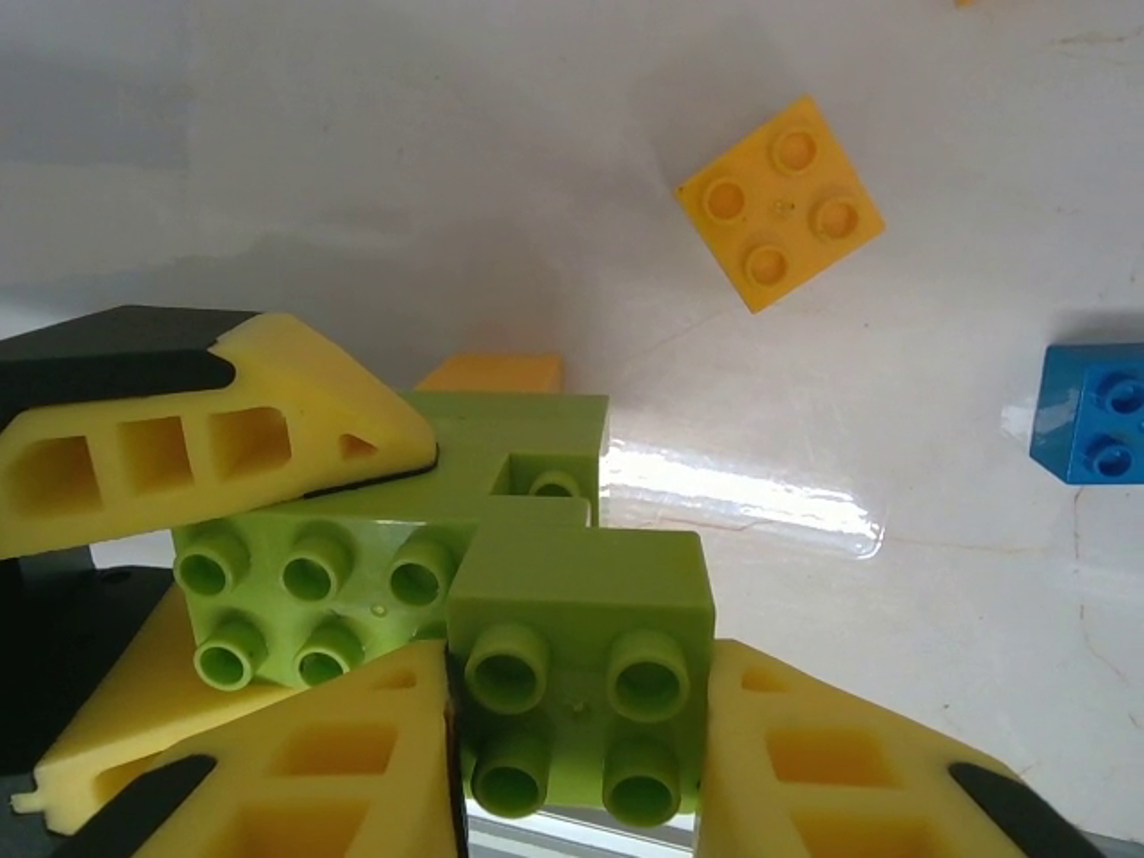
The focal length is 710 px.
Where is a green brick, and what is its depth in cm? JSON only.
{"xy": [581, 626], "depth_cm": 8.1}
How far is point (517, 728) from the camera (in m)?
0.085
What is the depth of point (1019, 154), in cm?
16.8
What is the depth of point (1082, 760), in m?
0.223
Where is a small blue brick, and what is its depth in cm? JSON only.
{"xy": [1091, 406], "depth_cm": 16.8}
